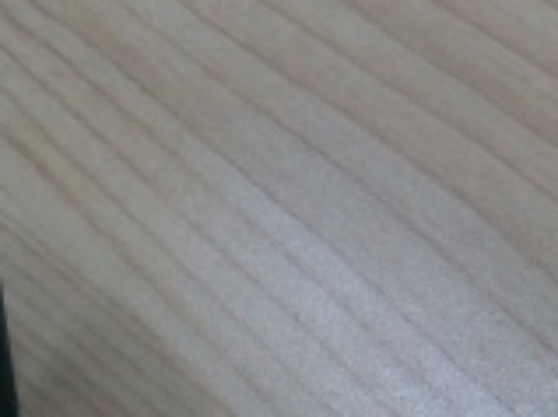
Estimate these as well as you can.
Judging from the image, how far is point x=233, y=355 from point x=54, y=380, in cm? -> 2.4 centimetres.
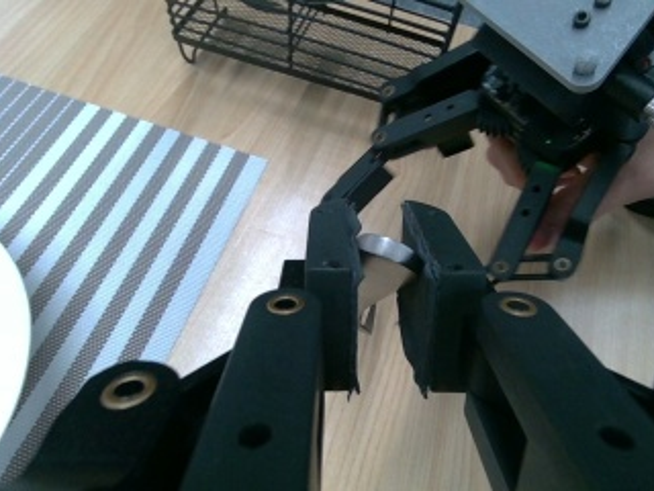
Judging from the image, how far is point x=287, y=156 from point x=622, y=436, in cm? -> 30.4 centimetres.
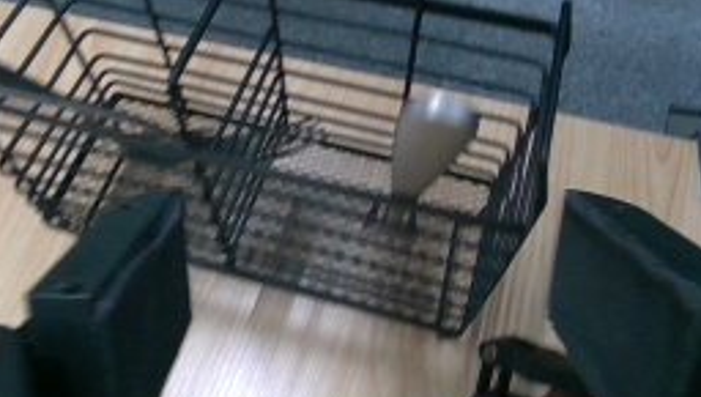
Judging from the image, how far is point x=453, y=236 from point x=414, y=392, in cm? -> 7.2 centimetres.
